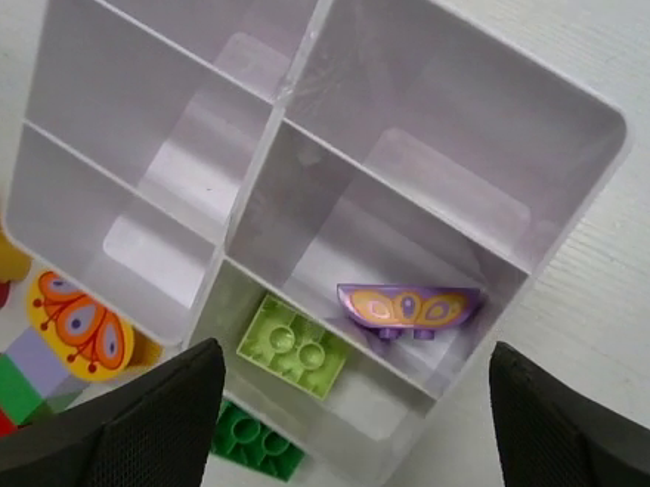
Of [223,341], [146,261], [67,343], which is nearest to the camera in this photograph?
[223,341]

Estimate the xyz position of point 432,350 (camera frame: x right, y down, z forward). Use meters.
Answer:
(0.053, 0.053, 0.279)

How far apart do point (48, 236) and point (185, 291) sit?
0.07 m

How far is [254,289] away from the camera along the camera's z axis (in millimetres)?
261

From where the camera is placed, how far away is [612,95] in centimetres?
28.3

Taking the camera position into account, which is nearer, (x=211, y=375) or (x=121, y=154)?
(x=211, y=375)

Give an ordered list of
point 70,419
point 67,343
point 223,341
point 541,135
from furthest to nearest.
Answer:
point 67,343
point 223,341
point 541,135
point 70,419

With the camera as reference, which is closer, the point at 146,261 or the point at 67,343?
the point at 67,343

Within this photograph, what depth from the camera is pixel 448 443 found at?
276 millimetres

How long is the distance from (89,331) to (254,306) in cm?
8.1

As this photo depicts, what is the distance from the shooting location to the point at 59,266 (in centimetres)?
25.2

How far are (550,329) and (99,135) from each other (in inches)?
8.98

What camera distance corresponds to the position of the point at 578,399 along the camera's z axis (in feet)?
0.33

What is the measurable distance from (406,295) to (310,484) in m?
0.11

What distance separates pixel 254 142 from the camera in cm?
31.1

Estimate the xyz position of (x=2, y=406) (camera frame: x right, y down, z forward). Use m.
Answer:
(-0.156, 0.080, 0.288)

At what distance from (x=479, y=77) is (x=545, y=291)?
5.28 inches

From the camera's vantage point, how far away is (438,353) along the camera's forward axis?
0.28 meters

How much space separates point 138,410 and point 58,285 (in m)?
0.21

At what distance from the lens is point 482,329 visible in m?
0.20

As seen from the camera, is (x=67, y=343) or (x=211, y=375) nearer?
(x=211, y=375)

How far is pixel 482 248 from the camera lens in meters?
0.18

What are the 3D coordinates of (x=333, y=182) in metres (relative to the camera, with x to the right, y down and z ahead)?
(0.004, -0.028, 0.270)
